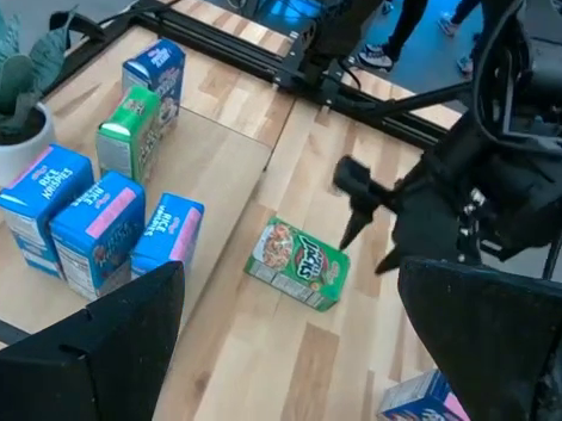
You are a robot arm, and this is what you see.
distance from the green cereal box at (303,266) to the blue box at (165,246): 22.2 cm
the green cereal box at (303,266) real width: 7.9 cm
the green cereal box at (303,266) distance to camera: 48.9 cm
the green cereal box at (303,266) span: 12.1 cm
